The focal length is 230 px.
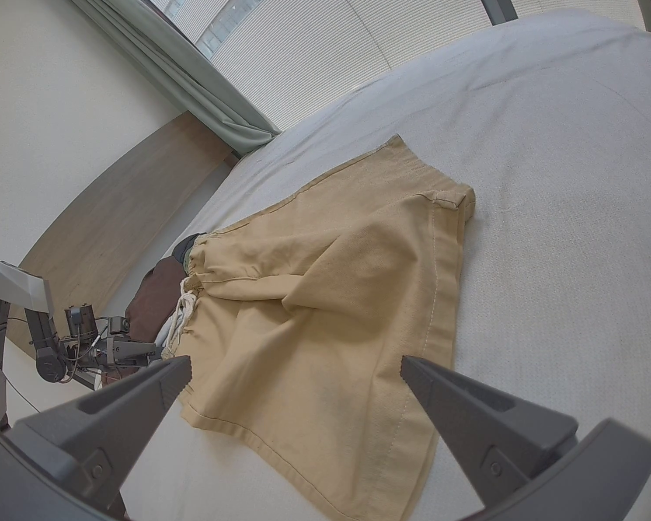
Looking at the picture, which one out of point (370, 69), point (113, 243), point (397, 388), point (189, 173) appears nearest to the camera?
point (397, 388)

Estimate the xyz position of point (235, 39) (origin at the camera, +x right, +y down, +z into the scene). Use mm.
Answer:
(-435, -1169, 813)

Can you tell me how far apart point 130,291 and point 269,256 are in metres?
0.894

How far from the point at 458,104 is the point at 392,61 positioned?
2.760 feet

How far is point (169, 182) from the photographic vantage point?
0.929m

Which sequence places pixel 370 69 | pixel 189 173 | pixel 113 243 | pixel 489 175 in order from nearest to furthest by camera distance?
pixel 489 175
pixel 113 243
pixel 370 69
pixel 189 173

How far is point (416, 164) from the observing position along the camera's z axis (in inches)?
10.43

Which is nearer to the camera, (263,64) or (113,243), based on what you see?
(113,243)

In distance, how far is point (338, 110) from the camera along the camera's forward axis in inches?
28.13

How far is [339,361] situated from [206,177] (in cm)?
125.7

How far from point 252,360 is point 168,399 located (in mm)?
125

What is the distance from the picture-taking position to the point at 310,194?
37.6cm

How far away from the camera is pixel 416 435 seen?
11.0 cm

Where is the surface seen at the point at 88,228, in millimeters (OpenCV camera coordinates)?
(-960, -119, 618)

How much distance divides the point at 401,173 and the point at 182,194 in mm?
1110

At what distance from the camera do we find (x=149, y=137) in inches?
33.47

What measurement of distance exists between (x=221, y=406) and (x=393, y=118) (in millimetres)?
525

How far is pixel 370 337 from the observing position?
17.4 centimetres

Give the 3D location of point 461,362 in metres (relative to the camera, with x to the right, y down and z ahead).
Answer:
(0.087, 0.064, 0.128)

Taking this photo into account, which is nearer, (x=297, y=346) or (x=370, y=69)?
(x=297, y=346)

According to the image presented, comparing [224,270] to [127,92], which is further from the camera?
[127,92]

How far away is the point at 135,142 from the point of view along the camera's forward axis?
0.810 meters

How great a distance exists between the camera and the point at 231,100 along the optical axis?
3.186 feet
